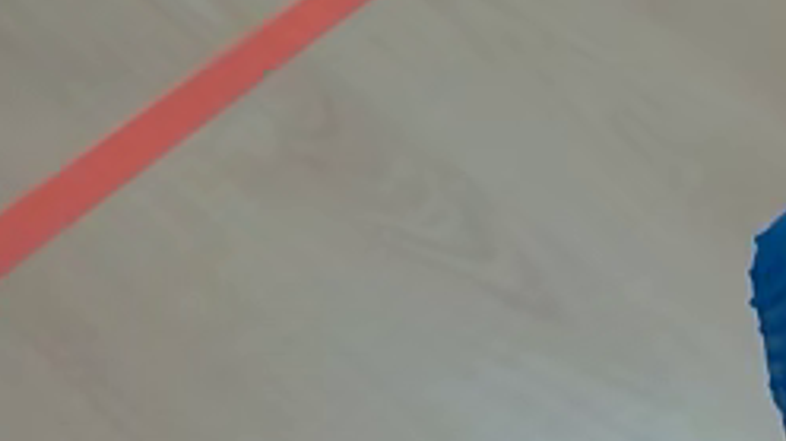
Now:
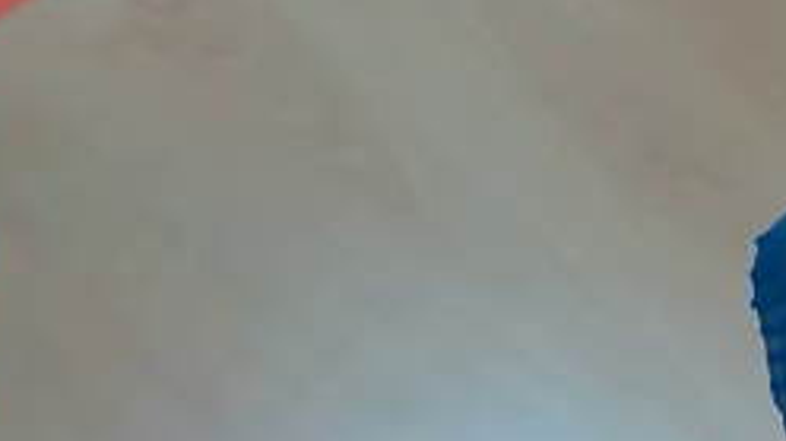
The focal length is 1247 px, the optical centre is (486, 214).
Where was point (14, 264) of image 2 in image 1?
[190, 384]
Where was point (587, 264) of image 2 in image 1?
[732, 360]
